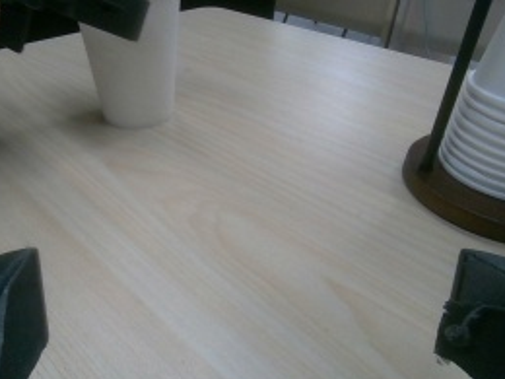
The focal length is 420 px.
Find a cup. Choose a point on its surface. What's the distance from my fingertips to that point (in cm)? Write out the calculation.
Where the fingertips would meet: pixel (236, 258), depth ≈ 11.2 cm
Cup: pixel (131, 65), depth ≈ 27.7 cm
Ahead = object depth − fingertip depth = 27.7 − 11.2 = 16.5 cm
Right of the fingertips ≈ -5.6 cm
Down from the fingertips ≈ -11.7 cm
Total distance = √(ahead² + right² + down²) = √(16.5² + (-5.6)² + (-11.7)²) = 21.0 cm
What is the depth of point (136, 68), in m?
0.279
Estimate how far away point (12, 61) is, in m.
0.419
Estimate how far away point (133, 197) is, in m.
0.242
